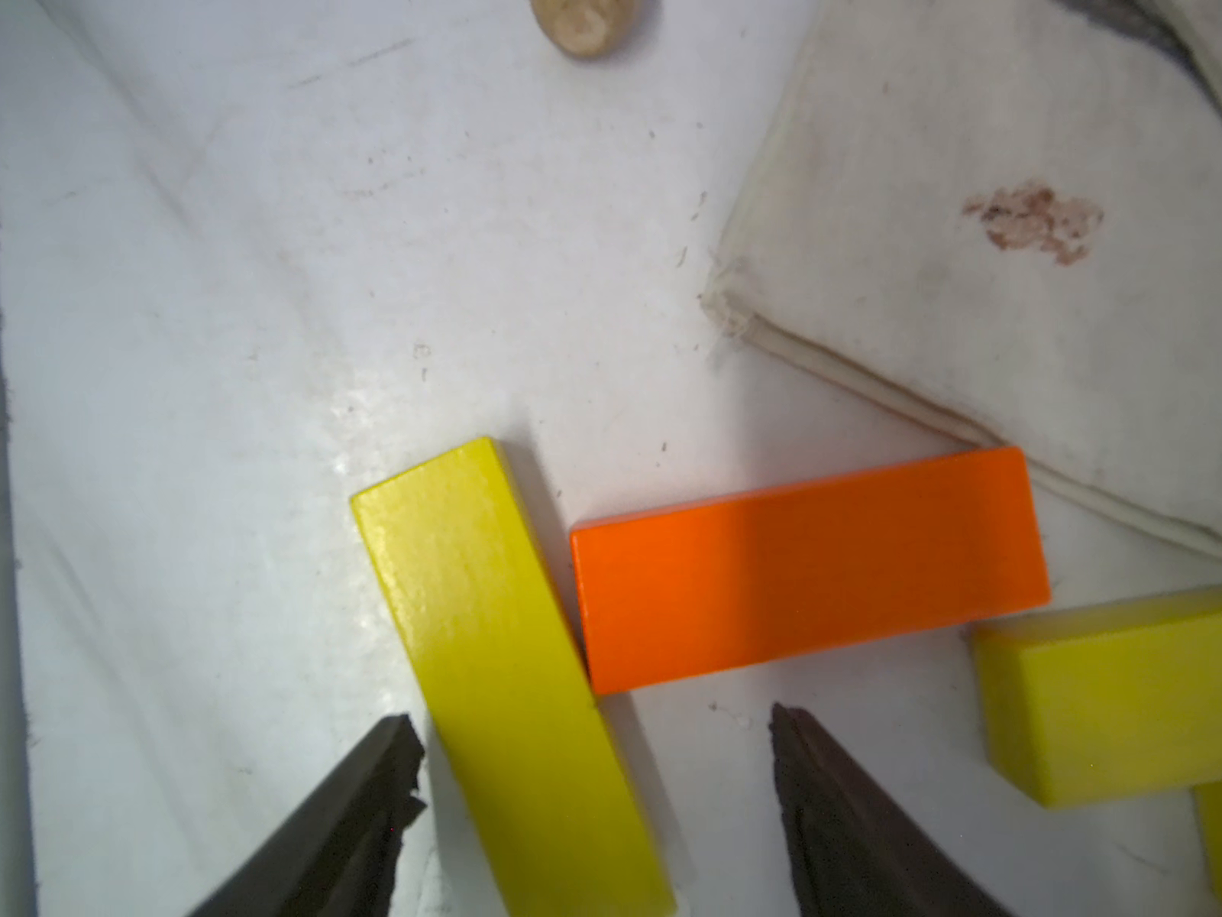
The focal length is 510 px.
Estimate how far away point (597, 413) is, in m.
0.11
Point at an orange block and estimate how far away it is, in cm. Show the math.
Location: (807, 565)
Edges: (580, 611), (1037, 521)
Size in pixels = √((1037 - 580)² + (611 - 521)²) = 466 px
Actual size ≈ 9.0 cm
Depth = focal length × actual size / size in pixels = 510 × 9.0 / 466 = 9.8 cm
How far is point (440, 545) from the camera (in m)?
0.10
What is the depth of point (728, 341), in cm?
11.3
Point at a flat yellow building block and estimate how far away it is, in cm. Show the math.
Location: (499, 659)
Edges: (437, 730), (585, 673)
Size in pixels = √((585 - 437)² + (730 - 673)²) = 159 px
Actual size ≈ 2.9 cm
Depth = focal length × actual size / size in pixels = 510 × 2.9 / 159 = 9.3 cm
